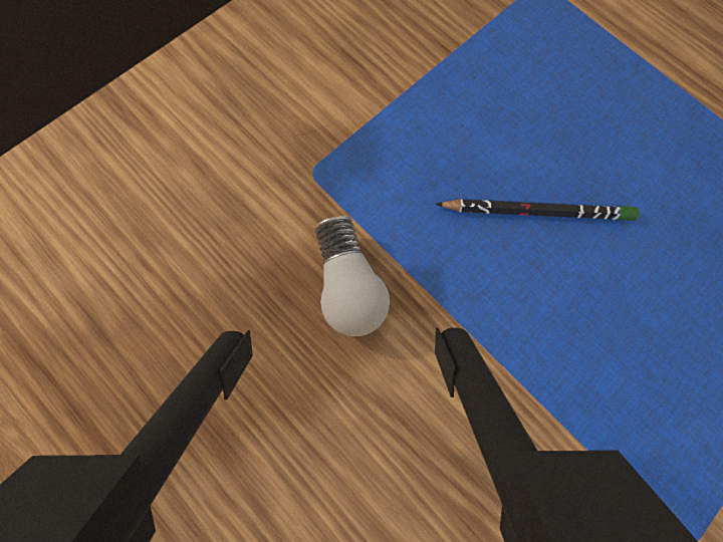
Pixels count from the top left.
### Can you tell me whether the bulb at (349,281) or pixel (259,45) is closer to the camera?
the bulb at (349,281)

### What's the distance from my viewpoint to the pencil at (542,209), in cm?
approximately 26.9 centimetres

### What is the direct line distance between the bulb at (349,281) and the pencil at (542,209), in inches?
approximately 6.0 inches

